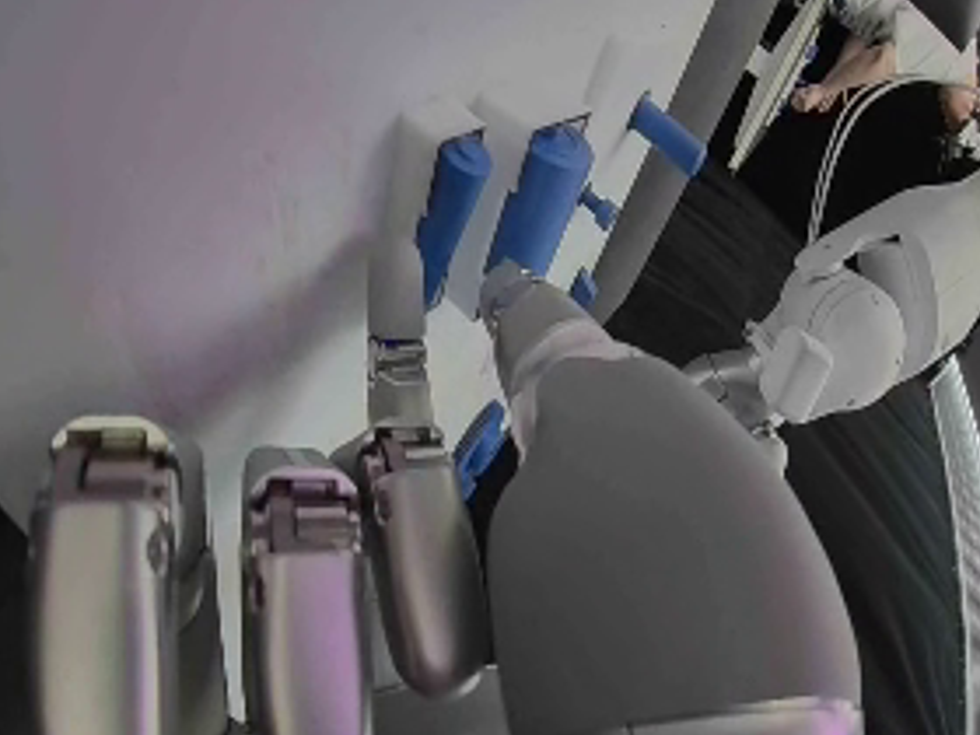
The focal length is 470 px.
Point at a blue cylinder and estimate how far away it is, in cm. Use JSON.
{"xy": [558, 166], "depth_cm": 13.5}
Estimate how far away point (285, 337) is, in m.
0.125
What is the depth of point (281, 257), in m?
0.107
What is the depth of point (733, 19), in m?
0.338
